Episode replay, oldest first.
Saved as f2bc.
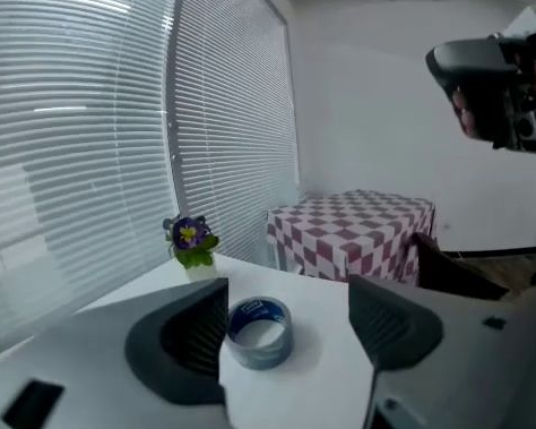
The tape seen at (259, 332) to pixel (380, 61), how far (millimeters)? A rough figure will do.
About 1740 millimeters

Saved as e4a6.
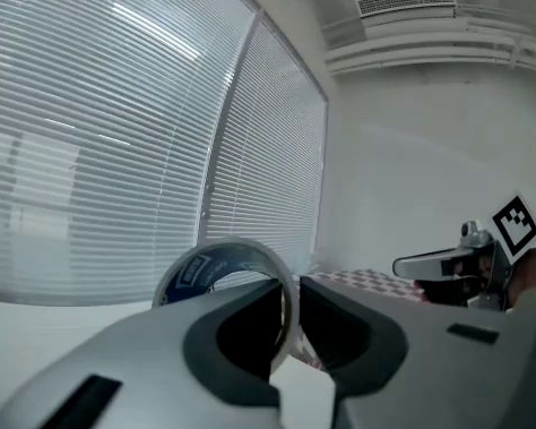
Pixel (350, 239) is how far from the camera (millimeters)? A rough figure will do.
About 1344 millimeters

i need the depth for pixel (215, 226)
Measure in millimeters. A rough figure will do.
About 668 millimeters

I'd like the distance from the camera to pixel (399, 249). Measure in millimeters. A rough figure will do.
About 1104 millimeters

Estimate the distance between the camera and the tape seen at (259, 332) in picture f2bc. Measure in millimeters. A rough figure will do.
About 224 millimeters

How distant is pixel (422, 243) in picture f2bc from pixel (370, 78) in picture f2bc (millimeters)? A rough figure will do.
About 1259 millimeters

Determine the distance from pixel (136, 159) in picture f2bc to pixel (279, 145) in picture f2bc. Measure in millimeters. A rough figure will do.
About 839 millimeters

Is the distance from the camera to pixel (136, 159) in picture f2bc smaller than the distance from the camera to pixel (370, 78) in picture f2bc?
Yep

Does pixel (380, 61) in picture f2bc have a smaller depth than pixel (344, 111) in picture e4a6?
Yep

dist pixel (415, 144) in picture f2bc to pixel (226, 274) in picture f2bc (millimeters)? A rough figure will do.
About 1473 millimeters

